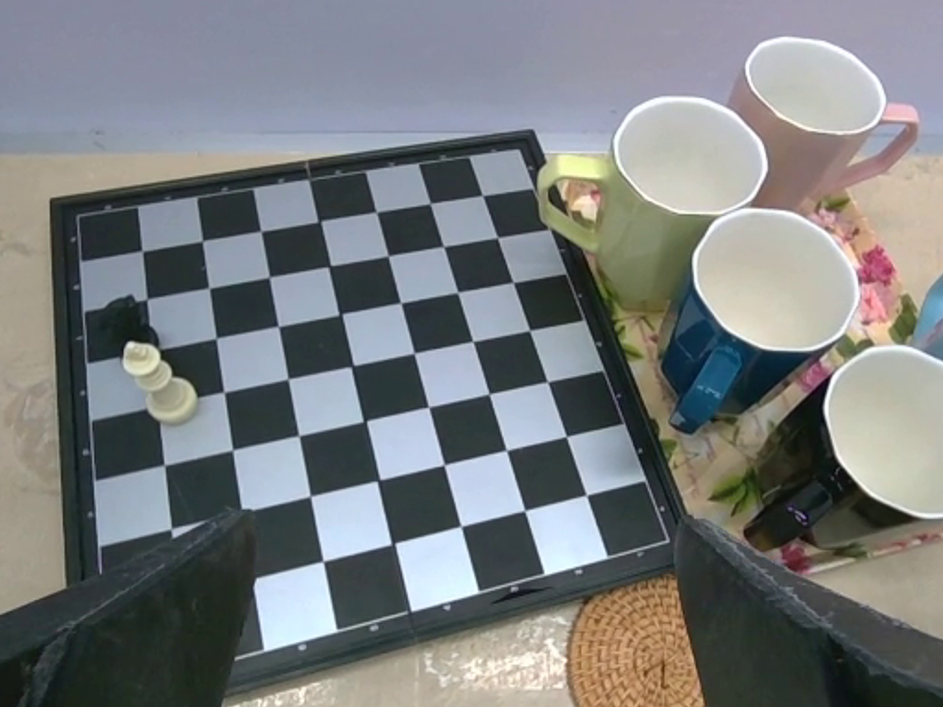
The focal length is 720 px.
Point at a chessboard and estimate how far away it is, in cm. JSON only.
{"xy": [421, 412], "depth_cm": 40.4}
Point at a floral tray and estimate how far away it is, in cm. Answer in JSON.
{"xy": [711, 458], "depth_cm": 42.9}
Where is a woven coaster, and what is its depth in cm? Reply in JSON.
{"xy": [630, 658], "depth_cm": 37.4}
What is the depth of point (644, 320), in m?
0.466
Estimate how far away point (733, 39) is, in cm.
49.8
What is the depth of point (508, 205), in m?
0.473
